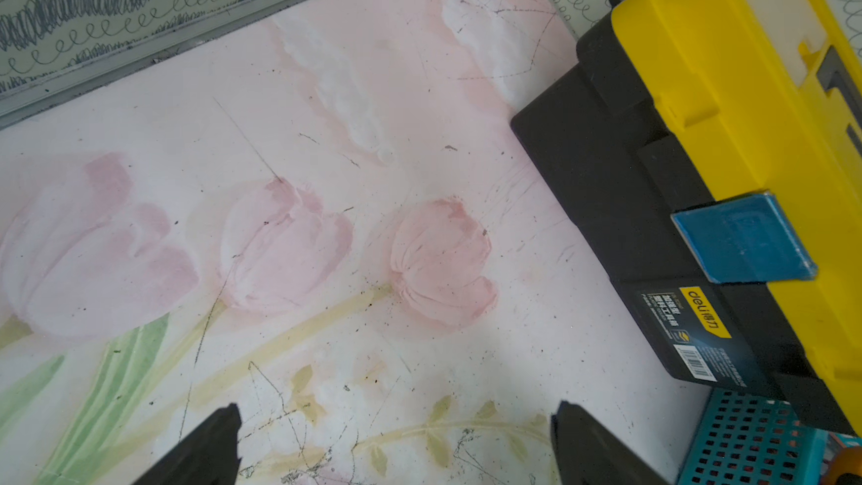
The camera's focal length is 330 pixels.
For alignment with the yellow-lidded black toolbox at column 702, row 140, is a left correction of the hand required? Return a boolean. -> False
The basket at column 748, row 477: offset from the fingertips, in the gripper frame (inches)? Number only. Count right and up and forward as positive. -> [12.4, -8.9, 4.5]
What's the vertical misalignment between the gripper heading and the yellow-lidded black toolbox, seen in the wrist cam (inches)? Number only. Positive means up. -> 1.7
